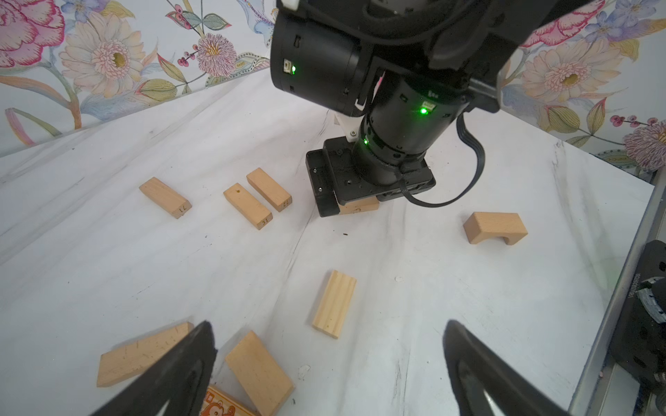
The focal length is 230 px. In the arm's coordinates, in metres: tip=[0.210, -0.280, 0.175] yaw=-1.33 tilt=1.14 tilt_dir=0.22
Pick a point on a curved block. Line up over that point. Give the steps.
Curved block: at (484, 226)
Where the gripper would land: (321, 374)
Offset right in the picture: about 0.202 m
Offset up in the picture: about 0.140 m
Picture right, in the arm's axes = (cos(yaw), sin(yaw)) = (cos(-1.33), sin(-1.33)) = (0.238, -0.971)
Picture up, in the arm's axes = (-sin(yaw), cos(yaw)) = (0.971, 0.238)
Move = offset right * picture right + offset up * picture up = 0.202 * (0.238, -0.971) + 0.140 * (0.971, 0.238) = (0.184, -0.163) m
Goal = tip + move = (0.210, -0.280) + (0.184, -0.163) = (0.394, -0.443) m
Distance to move = sqrt(0.184^2 + (-0.163)^2) = 0.246 m
Lined up before the move (within 0.02 m)? 0.246 >= 0.02, so no
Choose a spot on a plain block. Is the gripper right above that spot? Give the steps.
Plain block: at (257, 214)
Where the gripper would land: (321, 374)
Offset right in the picture: about -0.085 m
Offset up in the picture: about 0.164 m
Picture right, in the arm's axes = (cos(yaw), sin(yaw)) = (cos(-1.33), sin(-1.33)) = (0.238, -0.971)
Picture up, in the arm's axes = (-sin(yaw), cos(yaw)) = (0.971, 0.238)
Move = offset right * picture right + offset up * picture up = -0.085 * (0.238, -0.971) + 0.164 * (0.971, 0.238) = (0.139, 0.122) m
Goal = tip + move = (0.210, -0.280) + (0.139, 0.122) = (0.349, -0.158) m
Distance to move = sqrt(0.139^2 + 0.122^2) = 0.185 m
Lined up (within 0.02 m)? 0.185 >= 0.02, so no
